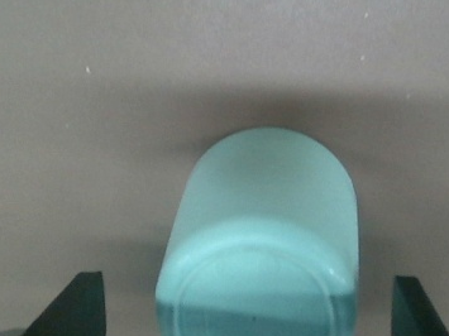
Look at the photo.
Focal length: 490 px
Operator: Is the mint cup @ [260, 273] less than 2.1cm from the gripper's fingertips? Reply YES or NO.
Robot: NO
